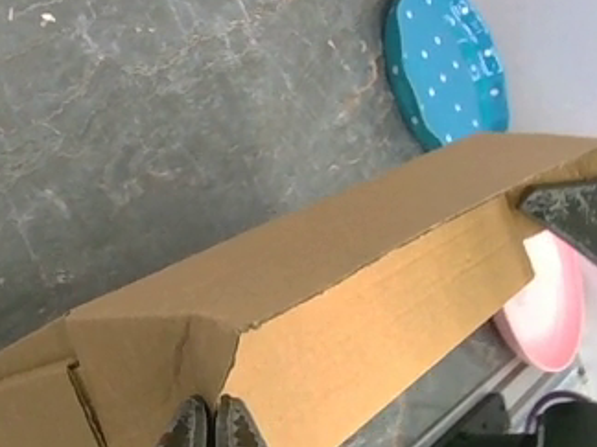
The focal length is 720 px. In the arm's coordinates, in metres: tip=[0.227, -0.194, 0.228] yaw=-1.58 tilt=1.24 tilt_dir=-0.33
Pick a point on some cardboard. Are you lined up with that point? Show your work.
Cardboard: at (310, 319)
Spot straight below the gripper: (75, 424)
Error right in the image ≈ 0.064 m
Error up in the image ≈ 0.034 m
Image right, in the arm's axes = (cos(yaw), sin(yaw)) = (cos(-1.58), sin(-1.58)) = (-0.009, -1.000)
Image up, in the arm's axes = (-sin(yaw), cos(yaw)) = (1.000, -0.009)
Move = error right * image right + error up * image up = 0.064 * (-0.009, -1.000) + 0.034 * (1.000, -0.009) = (0.033, -0.064) m
New position = tip + move = (0.227, -0.194) + (0.033, -0.064) = (0.260, -0.258) m
Distance to move = sqrt(0.033^2 + (-0.064)^2) = 0.072 m
Lined up (within 0.02 m)? 0.072 >= 0.02, so no
